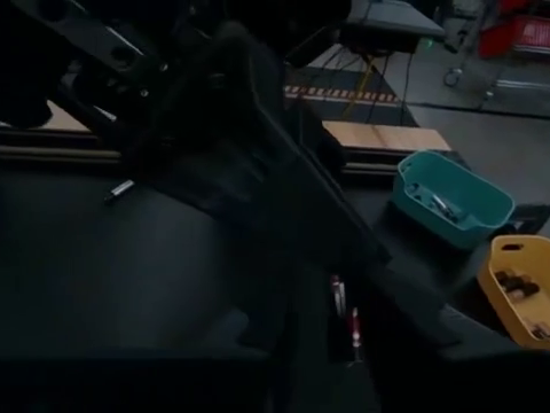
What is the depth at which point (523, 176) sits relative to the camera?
7.651 feet

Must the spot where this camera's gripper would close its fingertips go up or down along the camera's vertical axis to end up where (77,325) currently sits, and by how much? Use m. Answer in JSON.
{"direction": "down", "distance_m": 0.090}

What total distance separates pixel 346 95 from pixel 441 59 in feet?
5.688

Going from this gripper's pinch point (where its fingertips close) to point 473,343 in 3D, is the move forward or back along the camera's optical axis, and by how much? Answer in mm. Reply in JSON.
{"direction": "back", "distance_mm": 51}

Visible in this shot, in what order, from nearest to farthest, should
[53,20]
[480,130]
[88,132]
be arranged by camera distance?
[53,20] < [88,132] < [480,130]

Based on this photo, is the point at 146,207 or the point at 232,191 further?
the point at 146,207

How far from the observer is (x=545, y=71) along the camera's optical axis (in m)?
3.207

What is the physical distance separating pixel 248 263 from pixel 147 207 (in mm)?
149

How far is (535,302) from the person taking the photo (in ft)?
1.443

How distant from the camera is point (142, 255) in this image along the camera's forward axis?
1.356 feet

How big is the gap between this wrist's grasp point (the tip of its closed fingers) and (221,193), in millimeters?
38

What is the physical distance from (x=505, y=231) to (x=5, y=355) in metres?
0.596

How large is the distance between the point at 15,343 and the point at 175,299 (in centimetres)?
13.7

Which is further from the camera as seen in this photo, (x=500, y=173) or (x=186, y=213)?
(x=500, y=173)

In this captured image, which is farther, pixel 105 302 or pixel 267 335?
pixel 105 302

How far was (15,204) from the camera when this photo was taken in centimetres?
43.9

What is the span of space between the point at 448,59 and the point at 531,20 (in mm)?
1091

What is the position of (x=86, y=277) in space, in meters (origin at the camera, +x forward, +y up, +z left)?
(0.383, -0.072, 0.191)

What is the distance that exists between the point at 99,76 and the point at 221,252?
0.333 metres

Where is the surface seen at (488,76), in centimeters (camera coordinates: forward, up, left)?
(307.7, 110.7, -181.9)

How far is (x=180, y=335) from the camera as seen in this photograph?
0.352m

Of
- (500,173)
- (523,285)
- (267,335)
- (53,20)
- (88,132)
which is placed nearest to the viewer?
(267,335)

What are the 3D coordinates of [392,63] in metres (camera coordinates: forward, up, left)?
(3.428, 1.333, -1.099)

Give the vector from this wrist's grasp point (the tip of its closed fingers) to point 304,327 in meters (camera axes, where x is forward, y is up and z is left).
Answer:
(0.269, -0.104, -0.016)

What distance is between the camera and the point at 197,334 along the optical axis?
0.355 metres

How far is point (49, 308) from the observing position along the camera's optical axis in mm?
353

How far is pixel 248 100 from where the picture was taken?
111 millimetres
